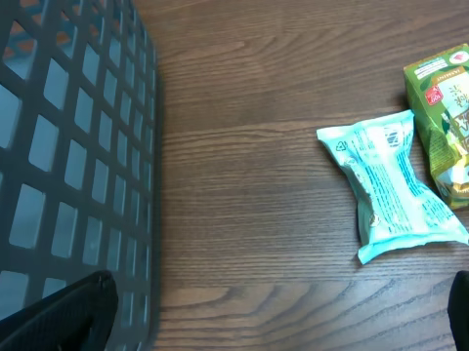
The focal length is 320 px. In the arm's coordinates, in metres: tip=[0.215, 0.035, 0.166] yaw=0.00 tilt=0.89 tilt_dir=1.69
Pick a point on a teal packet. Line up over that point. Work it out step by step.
Teal packet: at (406, 219)
Going straight down, the gripper lands at: (306, 308)
Error right in the image ≈ 0.079 m
Error up in the image ≈ 0.061 m
Image right, in the arm's axes = (cos(yaw), sin(yaw)) = (cos(0.00), sin(0.00)) = (1.000, 0.000)
Image up, in the arm's axes = (-sin(yaw), cos(yaw)) = (0.000, 1.000)
Move = error right * image right + error up * image up = 0.079 * (1.000, 0.000) + 0.061 * (0.000, 1.000) = (0.079, 0.061) m
Goal = tip + move = (0.215, 0.035) + (0.079, 0.061) = (0.294, 0.096) m
Length of the move = sqrt(0.079^2 + 0.061^2) = 0.100 m
Already lined up (within 0.02 m)? 0.100 >= 0.02, so no
